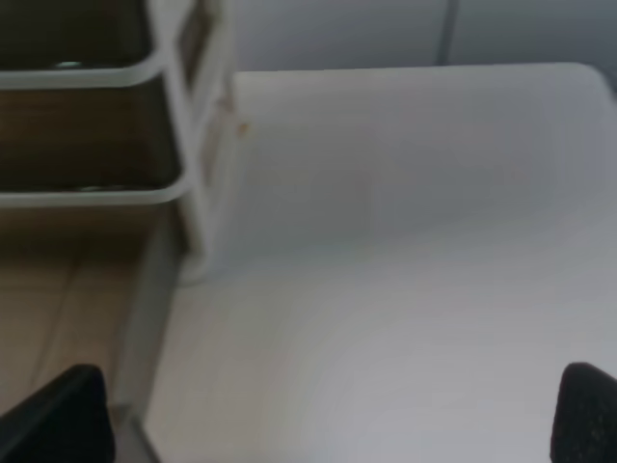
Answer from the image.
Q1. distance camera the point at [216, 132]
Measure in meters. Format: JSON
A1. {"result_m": 0.511}

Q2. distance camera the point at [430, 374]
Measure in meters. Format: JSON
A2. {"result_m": 0.410}

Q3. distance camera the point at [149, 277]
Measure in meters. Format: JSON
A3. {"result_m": 0.372}

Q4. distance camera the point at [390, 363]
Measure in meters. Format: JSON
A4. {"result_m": 0.416}

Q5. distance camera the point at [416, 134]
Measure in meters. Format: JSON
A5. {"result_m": 0.571}

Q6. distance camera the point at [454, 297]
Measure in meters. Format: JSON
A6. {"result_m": 0.450}

